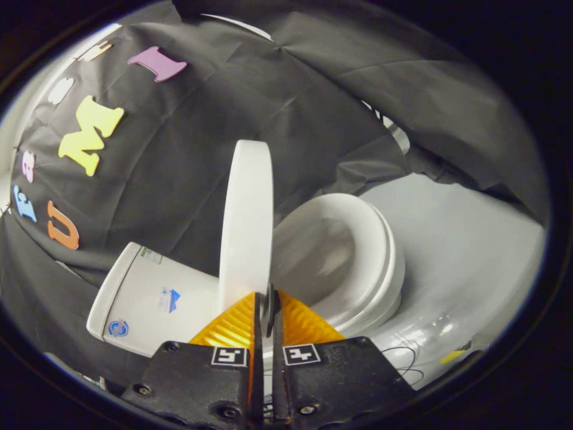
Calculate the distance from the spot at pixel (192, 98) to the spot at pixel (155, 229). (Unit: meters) 0.771 m.
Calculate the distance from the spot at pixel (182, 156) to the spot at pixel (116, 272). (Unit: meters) 0.609 m.
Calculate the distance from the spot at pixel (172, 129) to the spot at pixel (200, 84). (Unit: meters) 0.258 m.
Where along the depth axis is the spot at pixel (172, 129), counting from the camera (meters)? 0.622 m.
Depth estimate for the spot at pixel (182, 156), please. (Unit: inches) 27.8 in.
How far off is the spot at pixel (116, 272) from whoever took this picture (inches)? 12.2 in.
